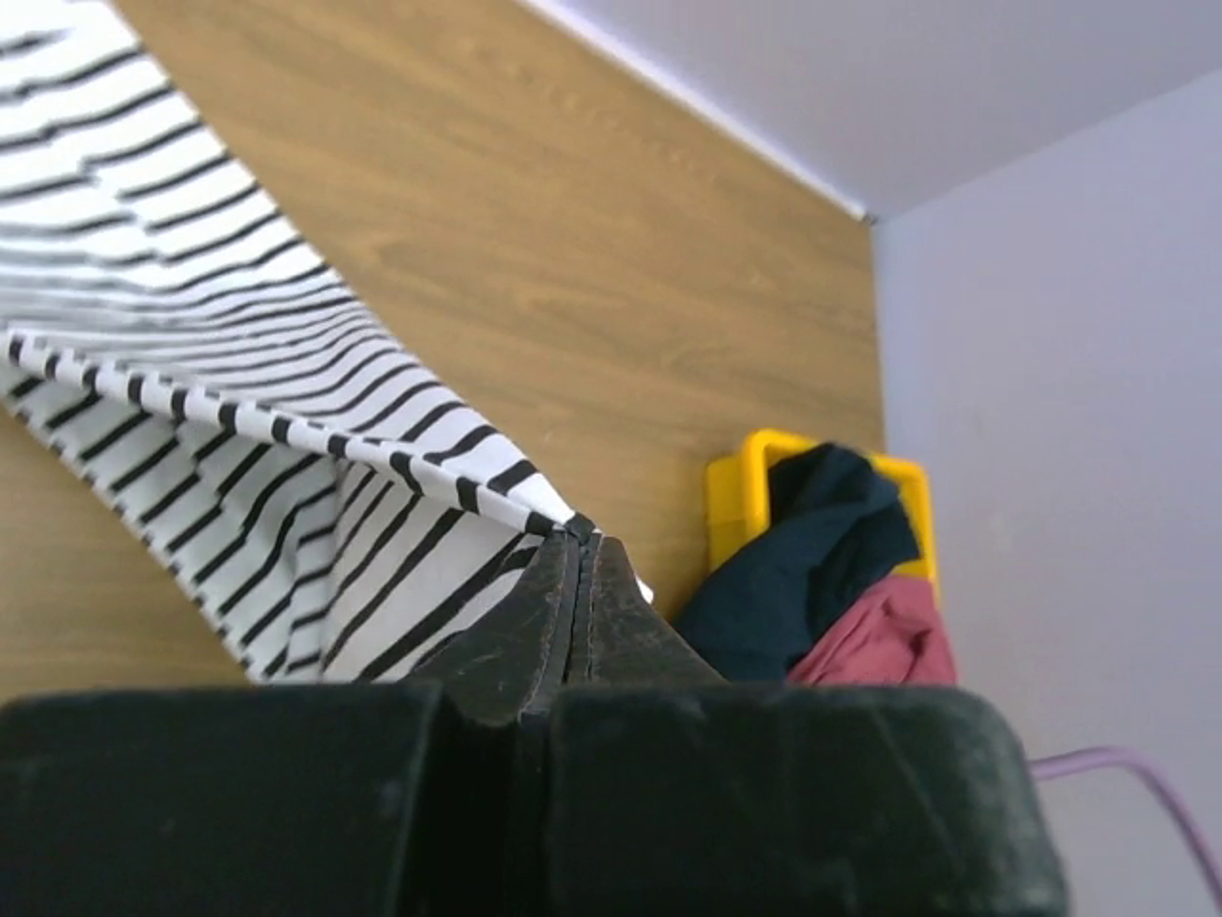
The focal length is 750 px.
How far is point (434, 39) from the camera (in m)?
0.487
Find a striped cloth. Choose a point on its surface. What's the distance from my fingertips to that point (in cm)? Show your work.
Where the fingertips would meet: at (586, 550), depth ≈ 14.9 cm
Striped cloth: at (333, 505), depth ≈ 34.5 cm
Ahead = object depth - fingertip depth = 34.5 - 14.9 = 19.6 cm
Right of the fingertips ≈ -12.5 cm
Down from the fingertips ≈ 0.0 cm
Distance = √(ahead² + right² + down²) = √(19.6² + (-12.5)² + 0.0²) = 23.2 cm
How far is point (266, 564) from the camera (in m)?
0.347
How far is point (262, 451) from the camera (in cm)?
34.5
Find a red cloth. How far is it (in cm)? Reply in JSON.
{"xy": [888, 640], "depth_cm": 55.9}
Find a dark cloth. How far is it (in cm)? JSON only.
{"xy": [837, 533], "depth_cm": 54.1}
